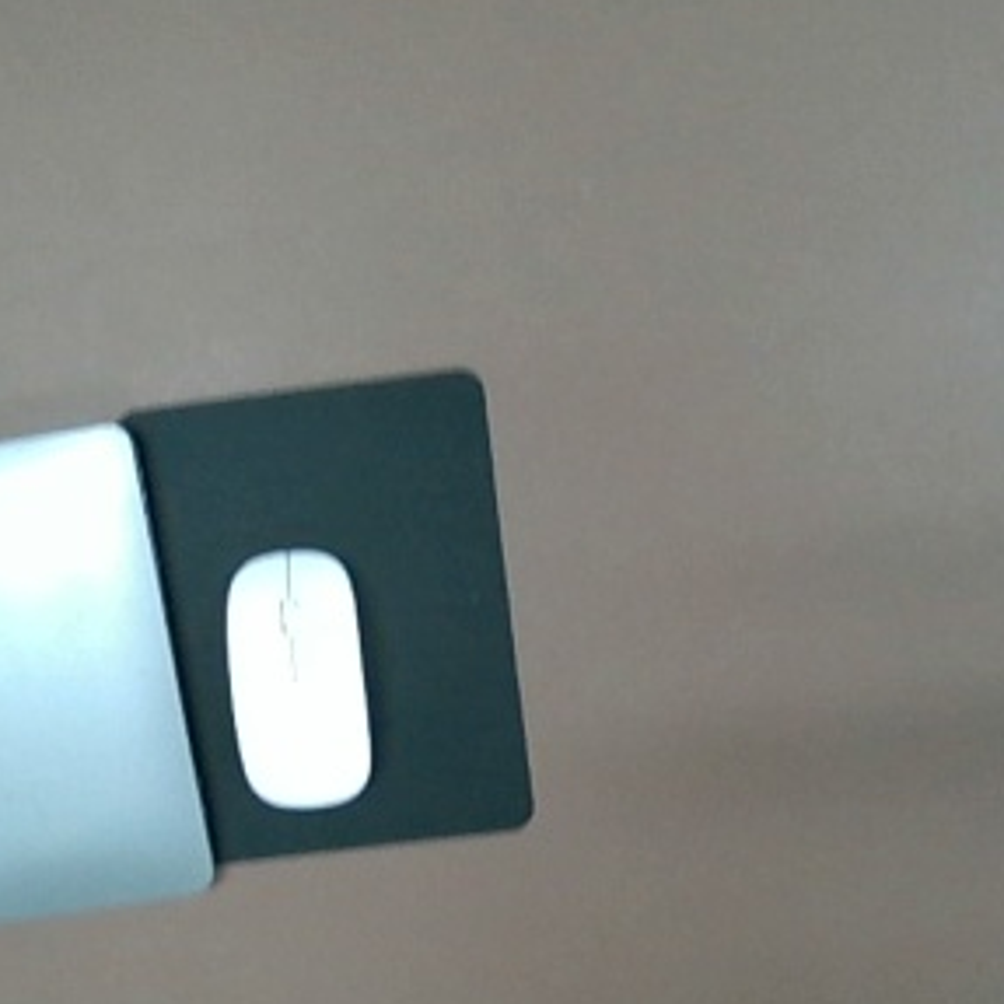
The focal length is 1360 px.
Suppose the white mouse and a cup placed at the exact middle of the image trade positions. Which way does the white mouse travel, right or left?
Right
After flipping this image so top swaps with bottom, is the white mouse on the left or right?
Left
